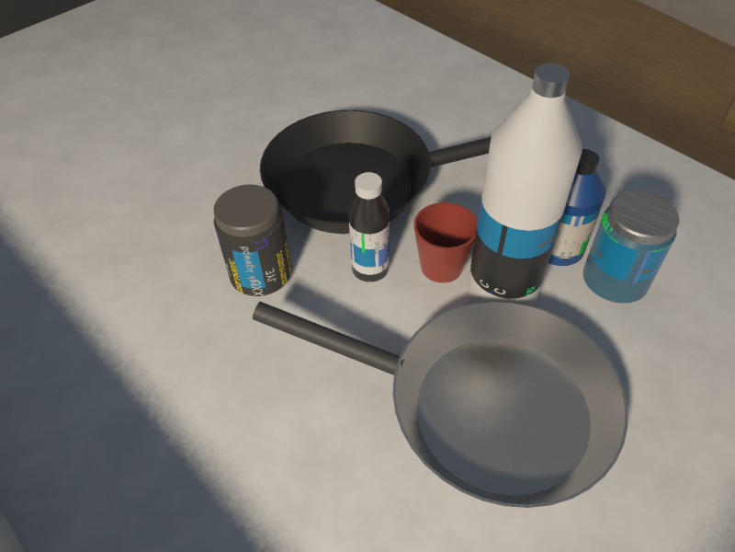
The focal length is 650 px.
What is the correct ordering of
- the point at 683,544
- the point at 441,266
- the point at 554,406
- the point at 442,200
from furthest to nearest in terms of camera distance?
the point at 442,200
the point at 441,266
the point at 554,406
the point at 683,544

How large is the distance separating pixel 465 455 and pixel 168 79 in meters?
0.823

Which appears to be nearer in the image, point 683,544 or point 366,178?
point 683,544

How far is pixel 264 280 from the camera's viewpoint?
0.784 meters

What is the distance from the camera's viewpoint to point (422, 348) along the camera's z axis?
725mm

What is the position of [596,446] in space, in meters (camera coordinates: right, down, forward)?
(0.235, 0.174, 0.661)

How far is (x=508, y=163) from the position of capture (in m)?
0.614

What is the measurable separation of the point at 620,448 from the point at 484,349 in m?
0.185

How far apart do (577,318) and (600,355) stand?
9.0cm

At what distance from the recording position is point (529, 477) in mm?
654

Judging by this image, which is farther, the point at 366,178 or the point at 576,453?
the point at 366,178

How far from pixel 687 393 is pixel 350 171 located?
1.740 ft

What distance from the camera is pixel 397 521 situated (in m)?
0.633

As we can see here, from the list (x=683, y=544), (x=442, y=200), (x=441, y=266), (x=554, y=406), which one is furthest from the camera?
(x=442, y=200)

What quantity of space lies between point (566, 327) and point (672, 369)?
0.133 m

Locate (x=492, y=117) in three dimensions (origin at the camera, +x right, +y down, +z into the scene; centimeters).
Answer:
(20.1, -25.4, 103.6)

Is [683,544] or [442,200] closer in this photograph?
[683,544]

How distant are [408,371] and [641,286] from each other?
0.989 ft

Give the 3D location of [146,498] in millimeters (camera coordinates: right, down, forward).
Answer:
(-223, 224, 652)

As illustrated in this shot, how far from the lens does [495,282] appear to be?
29.13 inches

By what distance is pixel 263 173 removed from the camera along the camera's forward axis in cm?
89.6

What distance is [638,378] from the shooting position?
729 millimetres

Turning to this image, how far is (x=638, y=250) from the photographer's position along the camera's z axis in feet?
2.350
